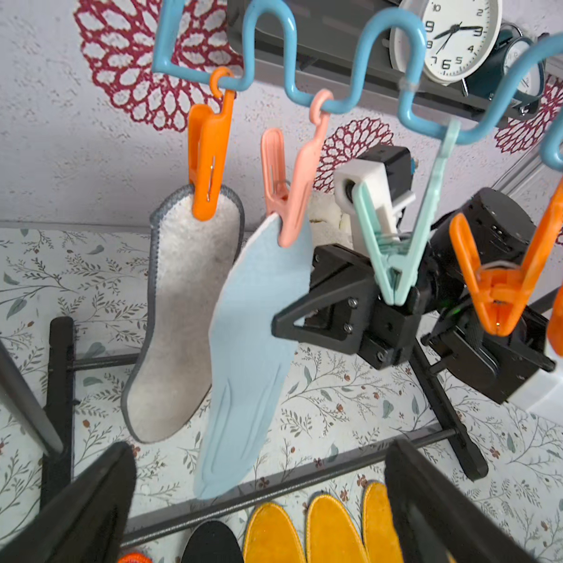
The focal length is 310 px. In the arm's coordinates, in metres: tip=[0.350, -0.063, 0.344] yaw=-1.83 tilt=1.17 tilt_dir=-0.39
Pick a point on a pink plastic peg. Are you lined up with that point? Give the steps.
Pink plastic peg: at (293, 195)
Where the gripper would land if lowered vertically: (177, 525)
Gap right in the picture: about 0.014 m
Gap up in the picture: about 0.123 m
Picture right, in the arm's axes = (cos(yaw), sin(yaw)) = (cos(-1.83), sin(-1.83)) = (-0.256, -0.967)
Picture up, in the arm's axes = (-sin(yaw), cos(yaw)) = (0.967, -0.256)
Move = gap right * picture right + gap up * picture up = 0.014 * (-0.256, -0.967) + 0.123 * (0.967, -0.256) = (0.115, -0.045) m
Target = tip + move = (0.350, -0.063) + (0.115, -0.045) = (0.465, -0.108) m
Distance to move = sqrt(0.115^2 + (-0.045)^2) = 0.123 m
Lined up (within 0.02 m)? 0.123 >= 0.02, so no
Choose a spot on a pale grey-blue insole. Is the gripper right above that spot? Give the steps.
Pale grey-blue insole: at (249, 364)
Where the gripper would land if lowered vertically: (177, 525)
Gap right in the picture: about 0.016 m
Gap up in the picture: about 0.073 m
Picture right, in the arm's axes = (cos(yaw), sin(yaw)) = (cos(-1.83), sin(-1.83)) = (-0.256, -0.967)
Picture up, in the arm's axes = (-sin(yaw), cos(yaw)) = (0.967, -0.256)
Move = gap right * picture right + gap up * picture up = 0.016 * (-0.256, -0.967) + 0.073 * (0.967, -0.256) = (0.066, -0.034) m
Target = tip + move = (0.350, -0.063) + (0.066, -0.034) = (0.416, -0.097) m
Distance to move = sqrt(0.066^2 + (-0.034)^2) = 0.074 m
Lined up (within 0.02 m)? 0.074 >= 0.02, so no
